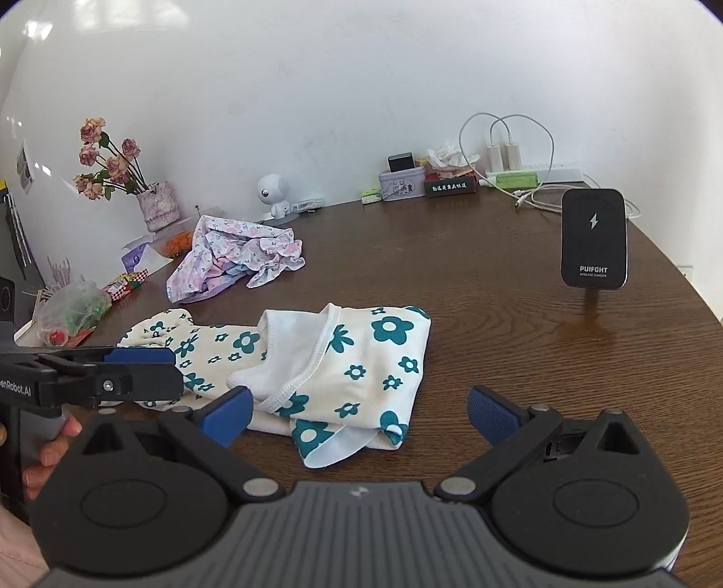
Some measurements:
The distance between the camera and the crumpled pink garment located at (231,260) comes out to 55.1 cm.
The direct distance between the surface at (596,158) and the crumpled pink garment located at (231,260) works out to 80.7 cm.
Comparing how far the surface at (539,287) and the surface at (596,158) are from the camera, the nearer is the surface at (539,287).
Of the pair the surface at (546,118) and the surface at (152,171), the one farther out is the surface at (152,171).
The z-distance from the camera to the surface at (520,106) is 59.0 cm.
